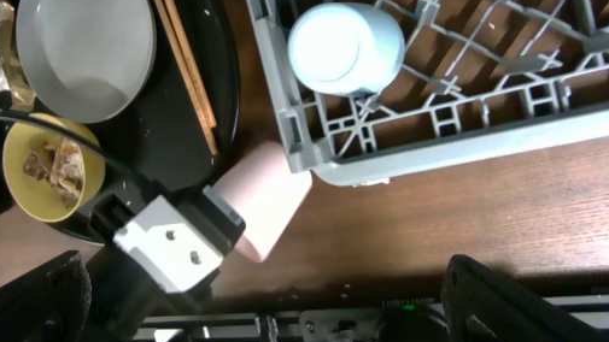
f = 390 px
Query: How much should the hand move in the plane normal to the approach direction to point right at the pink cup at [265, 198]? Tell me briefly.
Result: The gripper should go 0.1 inches right and 4.1 inches down.
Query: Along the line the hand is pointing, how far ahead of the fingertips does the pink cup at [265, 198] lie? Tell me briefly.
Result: Roughly 7.3 inches ahead of the tips.
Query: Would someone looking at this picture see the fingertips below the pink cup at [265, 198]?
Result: Yes.
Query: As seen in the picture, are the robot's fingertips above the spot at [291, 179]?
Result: No.
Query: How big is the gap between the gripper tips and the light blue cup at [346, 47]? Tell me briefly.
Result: Distance is 7.0 inches.
